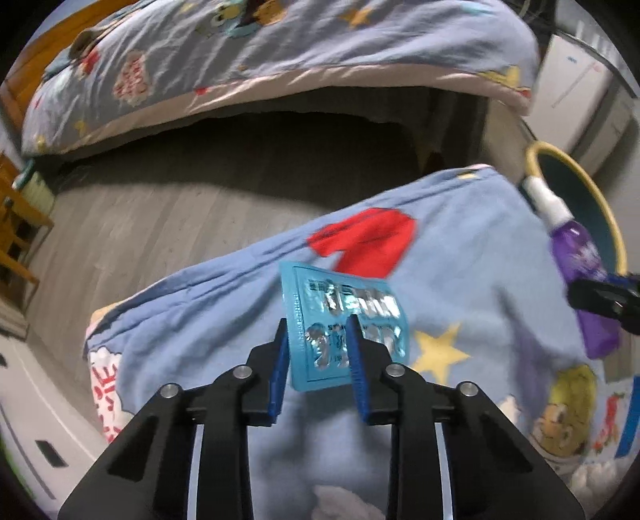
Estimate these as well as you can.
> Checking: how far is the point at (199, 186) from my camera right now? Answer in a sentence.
The z-distance from the camera to the point at (199, 186) is 54.9 cm.
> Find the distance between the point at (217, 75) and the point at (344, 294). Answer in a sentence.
From the point at (217, 75) to the point at (344, 294) it is 47.4 cm.
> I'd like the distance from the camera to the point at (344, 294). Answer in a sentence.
The point at (344, 294) is at a depth of 13.7 cm.
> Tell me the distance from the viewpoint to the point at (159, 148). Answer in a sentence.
Seen from the camera, the point at (159, 148) lies at a depth of 63.7 cm.
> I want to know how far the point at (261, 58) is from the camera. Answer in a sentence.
The camera depth at the point at (261, 58) is 30.5 cm.
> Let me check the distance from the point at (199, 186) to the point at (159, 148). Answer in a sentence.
The straight-line distance between the point at (199, 186) and the point at (159, 148) is 32.4 cm.
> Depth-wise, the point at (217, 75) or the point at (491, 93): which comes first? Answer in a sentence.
When the point at (217, 75) and the point at (491, 93) are compared by distance to the camera, the closer is the point at (491, 93).
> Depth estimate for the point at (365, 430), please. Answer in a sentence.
The range from the camera to the point at (365, 430) is 14.0 cm.
